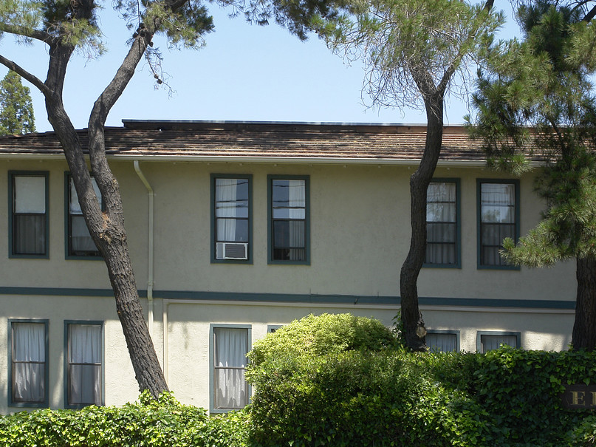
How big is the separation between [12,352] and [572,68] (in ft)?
37.5

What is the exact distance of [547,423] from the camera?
1200 centimetres

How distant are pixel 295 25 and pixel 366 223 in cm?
432

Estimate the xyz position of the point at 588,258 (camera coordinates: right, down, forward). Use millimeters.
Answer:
(4636, 553, 13281)

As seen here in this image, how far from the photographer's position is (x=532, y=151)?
12.8 m

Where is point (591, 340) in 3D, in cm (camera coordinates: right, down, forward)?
(494, 196, 1399)

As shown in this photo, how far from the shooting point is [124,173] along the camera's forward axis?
16.8 m

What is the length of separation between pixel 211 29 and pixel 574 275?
8807 millimetres

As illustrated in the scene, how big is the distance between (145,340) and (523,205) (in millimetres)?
7573

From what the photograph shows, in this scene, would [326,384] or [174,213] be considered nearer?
[326,384]

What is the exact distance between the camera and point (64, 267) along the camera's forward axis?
1661 centimetres

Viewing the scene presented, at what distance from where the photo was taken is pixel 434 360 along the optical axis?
41.3ft

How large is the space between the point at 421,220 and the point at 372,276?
2.45m

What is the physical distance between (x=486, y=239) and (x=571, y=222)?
4.47 meters

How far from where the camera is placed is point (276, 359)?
12839 mm

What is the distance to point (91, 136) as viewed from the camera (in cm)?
1546

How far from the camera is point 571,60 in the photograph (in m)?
12.1

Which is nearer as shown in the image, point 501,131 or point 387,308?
point 501,131

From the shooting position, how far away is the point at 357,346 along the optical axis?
14.3 metres

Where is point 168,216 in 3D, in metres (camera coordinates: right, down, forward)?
(-2.52, -0.14, 16.64)
